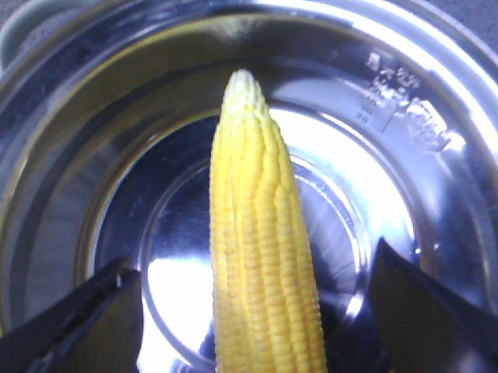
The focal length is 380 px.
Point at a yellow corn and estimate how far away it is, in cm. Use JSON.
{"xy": [267, 314], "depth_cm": 14.3}
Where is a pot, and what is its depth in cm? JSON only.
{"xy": [381, 91], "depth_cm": 19.1}
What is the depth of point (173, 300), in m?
0.21
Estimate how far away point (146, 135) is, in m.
0.22
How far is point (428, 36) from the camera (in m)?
0.16
